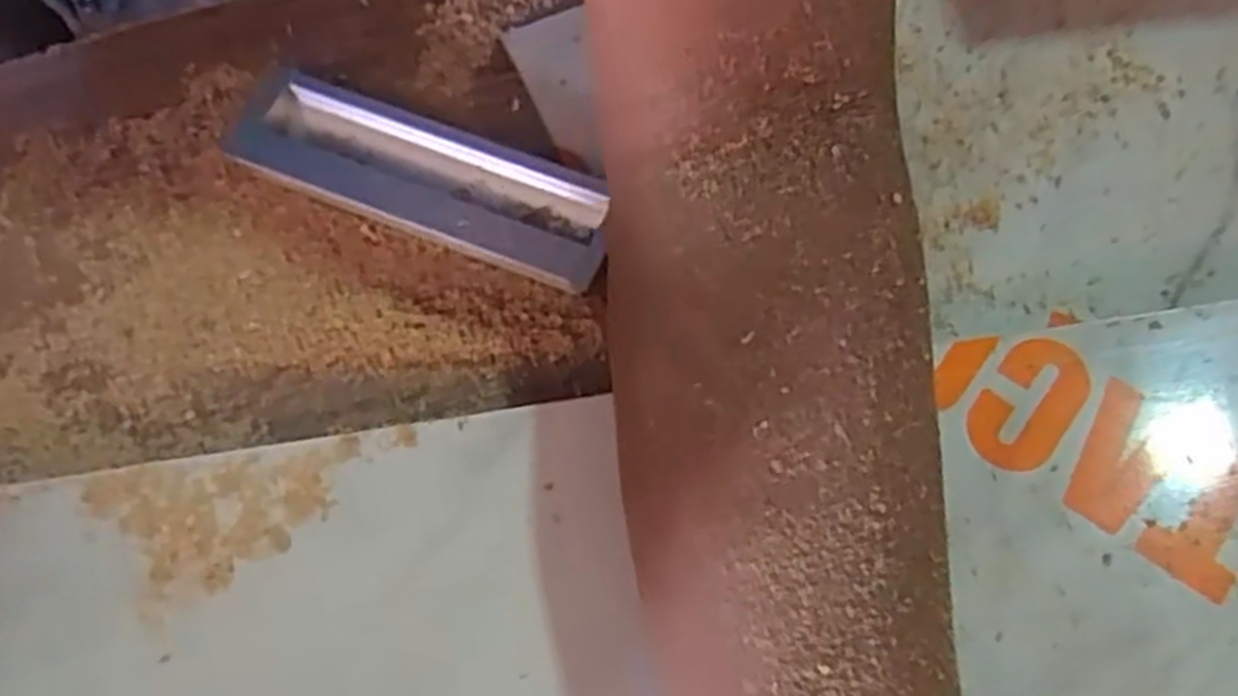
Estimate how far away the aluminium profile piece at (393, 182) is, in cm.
32.0
